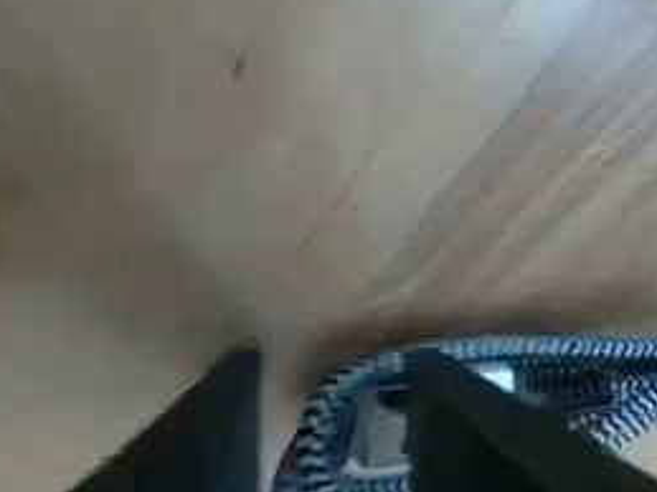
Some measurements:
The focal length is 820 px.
- how much further is pixel (x=79, y=409) than pixel (x=31, y=8) from the cam
a. 30 millimeters
b. 15 millimeters
- a.
- Is the gap between the camera and pixel (x=201, y=297) smaller than 37 millimeters?
a. No
b. Yes
- a.
- Distance of pixel (x=105, y=440) from the lens?
a. 43 millimeters
b. 93 millimeters
- b.
- Find the distance between pixel (x=277, y=348) and the camera.
a. 96 millimeters
b. 196 millimeters
c. 399 millimeters
d. 47 millimeters
- a.
- Distance from camera to pixel (x=328, y=308) minus distance to pixel (x=295, y=6): what is it?
a. 17 millimeters
b. 53 millimeters
c. 30 millimeters
- c.
- How far is pixel (x=328, y=308) away from pixel (x=295, y=6)?
a. 40 millimeters
b. 74 millimeters
- a.
